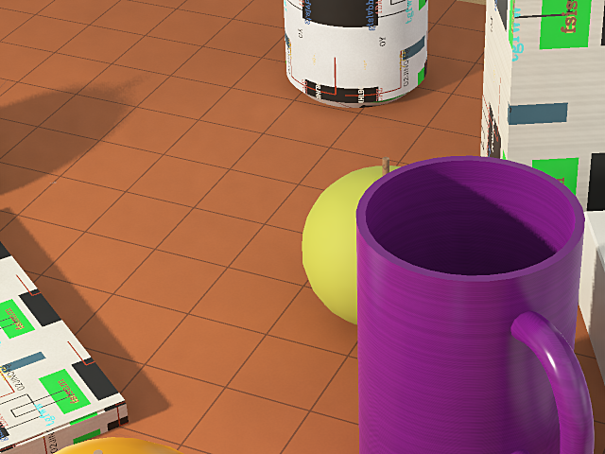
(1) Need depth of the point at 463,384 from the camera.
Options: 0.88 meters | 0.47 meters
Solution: 0.47 meters
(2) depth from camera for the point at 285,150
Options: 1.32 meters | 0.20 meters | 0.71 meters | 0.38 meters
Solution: 0.71 meters
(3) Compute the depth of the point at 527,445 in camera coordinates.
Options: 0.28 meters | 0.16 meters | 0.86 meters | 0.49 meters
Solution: 0.49 meters
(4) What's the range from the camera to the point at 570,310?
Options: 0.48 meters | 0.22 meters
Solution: 0.48 meters
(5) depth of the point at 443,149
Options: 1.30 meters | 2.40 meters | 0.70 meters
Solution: 0.70 meters
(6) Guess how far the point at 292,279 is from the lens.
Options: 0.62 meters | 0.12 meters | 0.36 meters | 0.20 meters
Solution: 0.62 meters
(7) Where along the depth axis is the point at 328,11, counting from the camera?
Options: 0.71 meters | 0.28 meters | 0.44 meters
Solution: 0.71 meters
